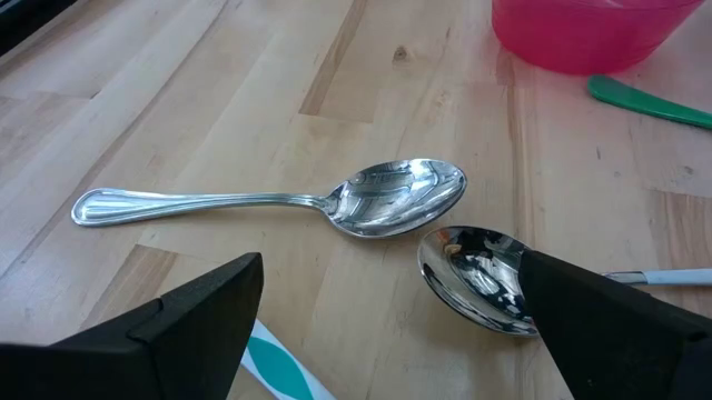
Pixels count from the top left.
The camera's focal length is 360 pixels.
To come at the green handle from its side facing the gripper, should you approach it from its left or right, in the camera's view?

Left.

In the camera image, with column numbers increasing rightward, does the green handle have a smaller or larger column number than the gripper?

Larger.

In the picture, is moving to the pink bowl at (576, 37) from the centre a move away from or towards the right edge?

Towards.

